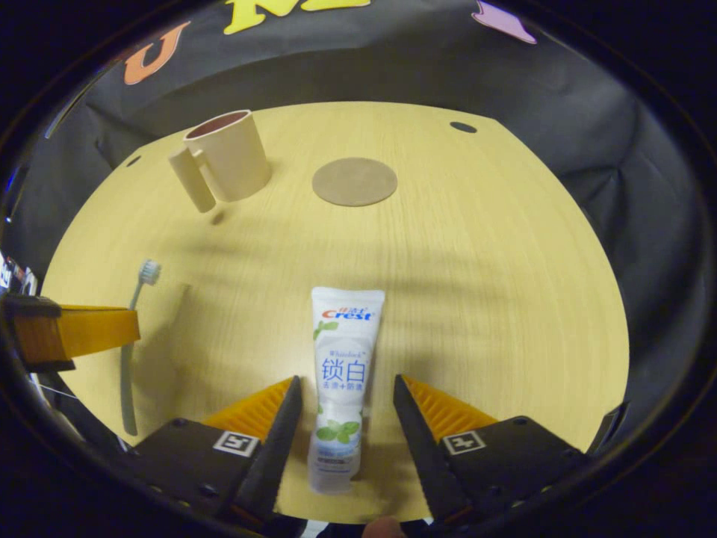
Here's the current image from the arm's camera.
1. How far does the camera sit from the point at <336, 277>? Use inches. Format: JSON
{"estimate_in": 6.9}
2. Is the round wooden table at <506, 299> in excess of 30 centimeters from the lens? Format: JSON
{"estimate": false}
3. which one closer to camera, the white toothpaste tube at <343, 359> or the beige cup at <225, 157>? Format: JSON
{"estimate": "white toothpaste tube"}
